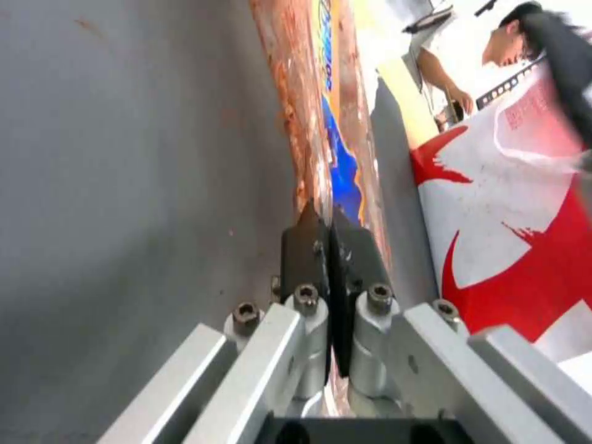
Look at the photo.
**Question:** Does the surface at (x=303, y=139) appear deeper in the image than the surface at (x=404, y=266)? Answer yes or no.
**Answer:** no

**Question:** I need to know which of the surface at (x=177, y=183) and the surface at (x=322, y=339) is farther from the camera.
**Answer:** Farther: the surface at (x=177, y=183)

**Question:** Give me the depth of the surface at (x=237, y=47). Round it.
**Answer:** Roughly 19 cm from the viewpoint.

**Question:** Camera-to-surface at (x=175, y=174) range? Round it.
**Answer:** Close to 13 cm.

**Question:** Now find how far the surface at (x=237, y=47) is from the surface at (x=322, y=339). Round it.
**Answer:** Close to 16 cm.

**Question:** what is distance of the surface at (x=249, y=251) to the camera
Round it.
**Answer:** 15 cm, roughly.

